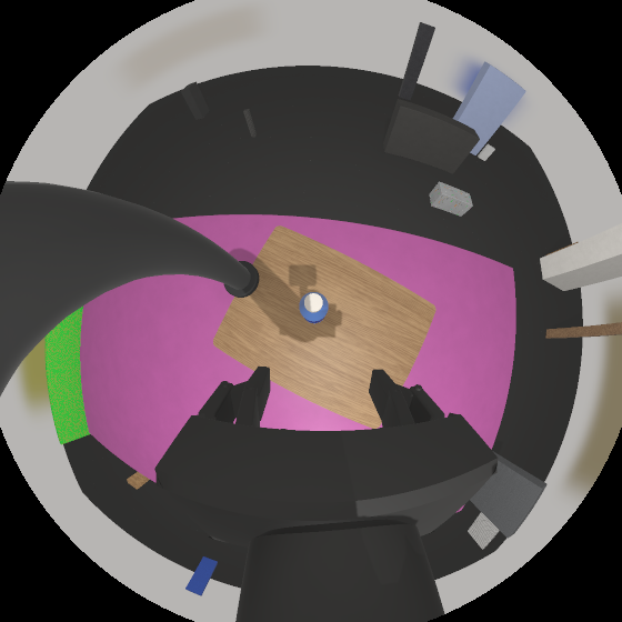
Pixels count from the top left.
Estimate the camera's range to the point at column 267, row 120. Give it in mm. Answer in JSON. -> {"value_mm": 1544}
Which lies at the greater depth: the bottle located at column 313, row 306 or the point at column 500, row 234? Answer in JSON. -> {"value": "point at column 500, row 234"}
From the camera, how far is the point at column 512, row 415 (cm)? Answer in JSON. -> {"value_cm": 114.9}
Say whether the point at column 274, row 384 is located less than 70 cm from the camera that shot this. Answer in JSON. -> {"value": true}
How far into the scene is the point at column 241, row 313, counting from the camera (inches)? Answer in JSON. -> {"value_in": 19.0}
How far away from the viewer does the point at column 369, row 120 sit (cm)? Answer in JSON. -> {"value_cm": 151.6}
